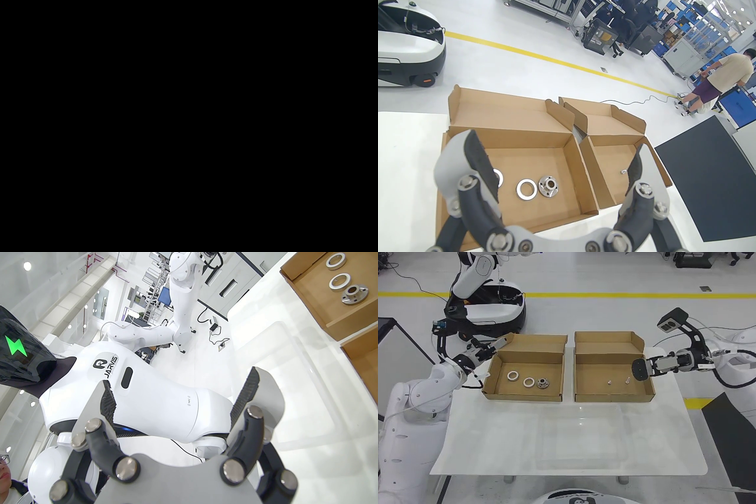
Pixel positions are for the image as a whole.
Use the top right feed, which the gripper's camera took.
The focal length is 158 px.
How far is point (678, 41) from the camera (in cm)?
485.8
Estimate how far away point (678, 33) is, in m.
4.967
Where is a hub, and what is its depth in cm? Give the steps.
Location: (548, 187)
Edges: (537, 186), (558, 186)
Size in the image = 558 - 537 = 21 px
True size ≈ 5.2 cm
Distance from the camera = focal length × true size / size in the image = 158 × 5.2 / 21 = 39.1 cm
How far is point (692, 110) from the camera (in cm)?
340.7
